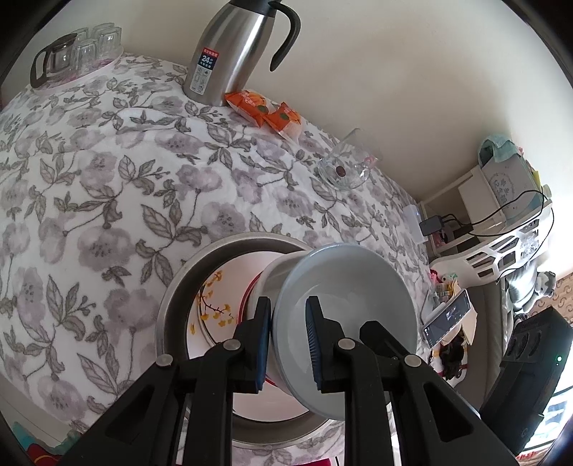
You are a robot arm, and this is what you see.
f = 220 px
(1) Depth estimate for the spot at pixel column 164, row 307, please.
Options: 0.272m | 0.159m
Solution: 0.159m
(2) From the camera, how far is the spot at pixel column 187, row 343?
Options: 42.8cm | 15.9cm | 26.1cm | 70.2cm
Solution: 15.9cm
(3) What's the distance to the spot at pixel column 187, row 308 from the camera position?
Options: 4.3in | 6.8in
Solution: 6.8in
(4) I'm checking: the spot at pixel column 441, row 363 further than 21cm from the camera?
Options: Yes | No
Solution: Yes
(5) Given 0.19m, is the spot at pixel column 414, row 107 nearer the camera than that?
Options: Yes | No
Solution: No
